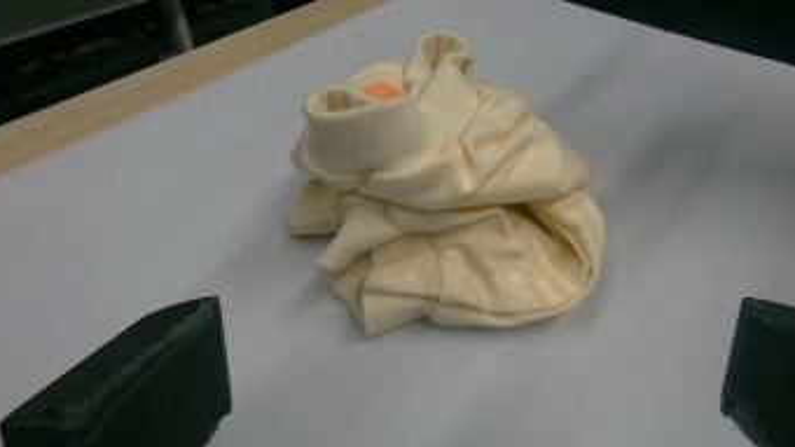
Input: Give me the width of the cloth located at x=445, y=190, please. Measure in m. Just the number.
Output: 0.135
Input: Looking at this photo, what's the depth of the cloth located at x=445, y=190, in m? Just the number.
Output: 0.216
